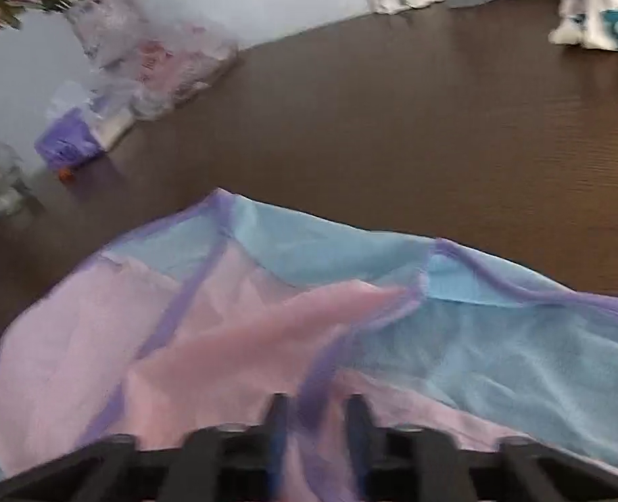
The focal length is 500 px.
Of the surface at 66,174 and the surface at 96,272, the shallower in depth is the surface at 96,272.
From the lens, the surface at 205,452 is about 8.7 centimetres away.
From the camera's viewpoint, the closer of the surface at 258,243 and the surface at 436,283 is the surface at 436,283.
